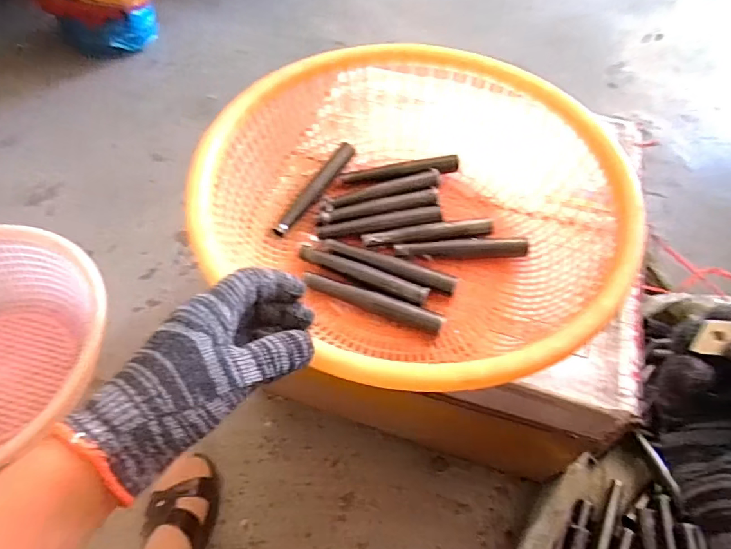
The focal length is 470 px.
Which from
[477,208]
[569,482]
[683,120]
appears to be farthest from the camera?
[683,120]

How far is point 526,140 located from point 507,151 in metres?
0.026

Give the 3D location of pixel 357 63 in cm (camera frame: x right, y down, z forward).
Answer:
(-0.9, -24.6, 55.3)

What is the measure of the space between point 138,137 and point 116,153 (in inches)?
2.19

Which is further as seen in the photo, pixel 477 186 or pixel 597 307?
pixel 477 186

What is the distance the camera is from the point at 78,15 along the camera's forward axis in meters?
1.080

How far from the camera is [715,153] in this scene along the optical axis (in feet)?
3.339

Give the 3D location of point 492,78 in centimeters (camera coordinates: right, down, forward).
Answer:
(14.5, -22.3, 54.1)

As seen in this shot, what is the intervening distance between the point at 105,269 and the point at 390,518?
2.156 feet

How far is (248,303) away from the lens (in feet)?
0.945

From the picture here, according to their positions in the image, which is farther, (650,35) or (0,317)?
(650,35)

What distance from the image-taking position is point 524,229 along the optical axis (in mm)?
554

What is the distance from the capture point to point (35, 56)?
3.848 feet

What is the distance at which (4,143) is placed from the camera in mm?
1031

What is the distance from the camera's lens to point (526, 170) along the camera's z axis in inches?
21.78

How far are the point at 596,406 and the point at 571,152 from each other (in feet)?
0.865

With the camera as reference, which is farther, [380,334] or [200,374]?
[380,334]

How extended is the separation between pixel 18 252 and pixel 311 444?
1.933 feet

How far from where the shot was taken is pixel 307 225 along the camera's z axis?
561 millimetres

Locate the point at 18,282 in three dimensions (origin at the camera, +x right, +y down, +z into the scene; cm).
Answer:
(-58.7, 1.4, 80.1)

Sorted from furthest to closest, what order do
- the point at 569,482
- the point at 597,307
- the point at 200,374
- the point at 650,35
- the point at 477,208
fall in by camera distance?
the point at 650,35, the point at 569,482, the point at 477,208, the point at 597,307, the point at 200,374

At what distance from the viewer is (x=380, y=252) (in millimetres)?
519

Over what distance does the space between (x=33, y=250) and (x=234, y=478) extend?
51.8 centimetres
